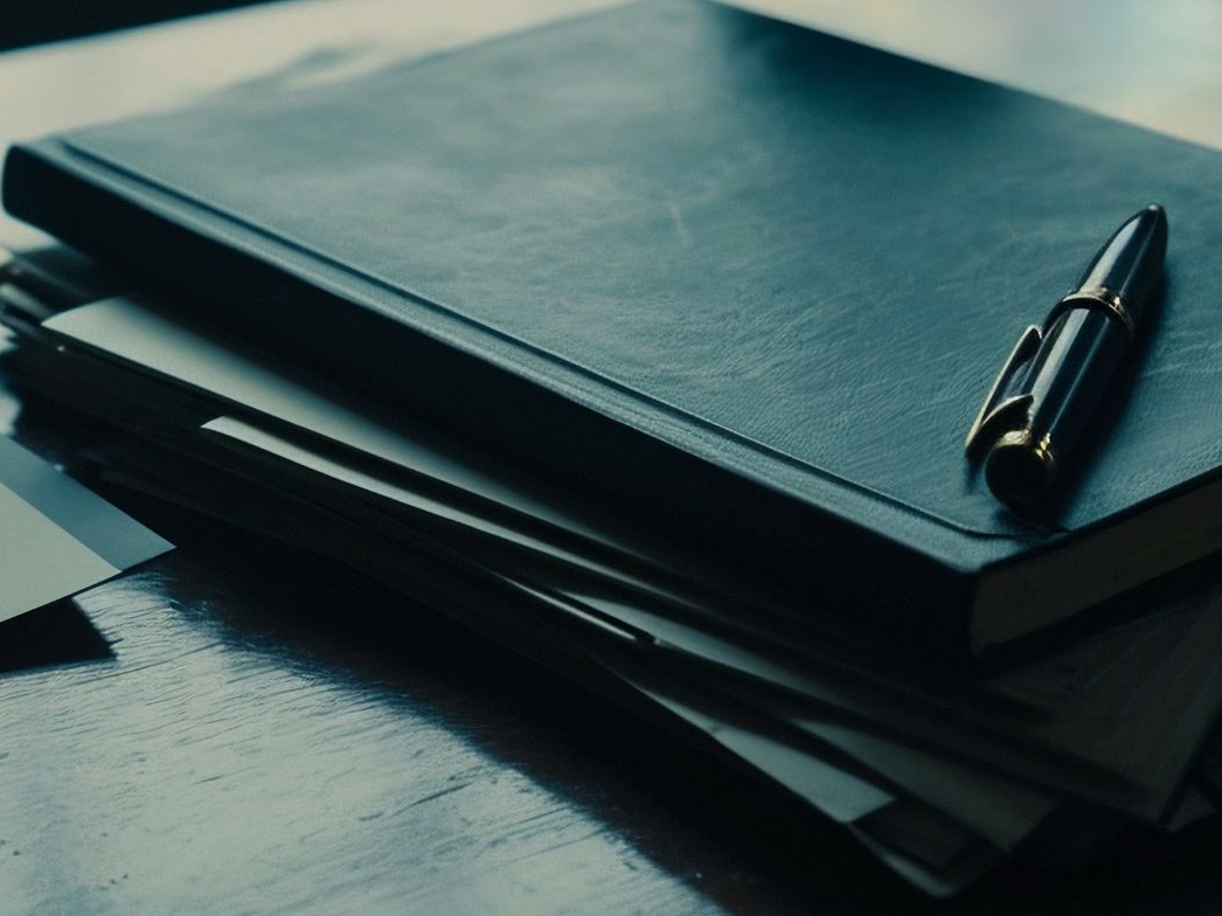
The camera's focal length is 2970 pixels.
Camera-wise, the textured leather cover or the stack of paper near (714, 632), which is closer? The stack of paper.
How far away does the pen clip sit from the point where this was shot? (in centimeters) 64.8 cm.
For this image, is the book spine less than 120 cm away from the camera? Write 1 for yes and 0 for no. 1
